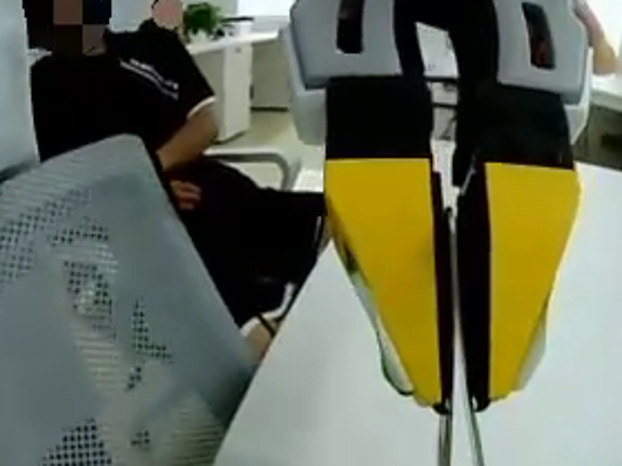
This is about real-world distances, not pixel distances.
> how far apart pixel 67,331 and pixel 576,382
Around 30.1 centimetres
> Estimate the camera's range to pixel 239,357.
Around 28.8 centimetres
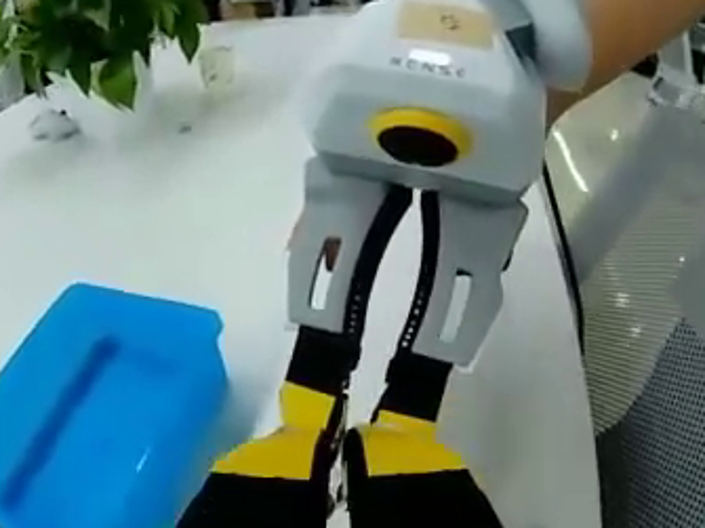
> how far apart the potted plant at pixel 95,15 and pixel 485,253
Around 51.8 centimetres
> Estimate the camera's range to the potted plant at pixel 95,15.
Around 40.3 centimetres
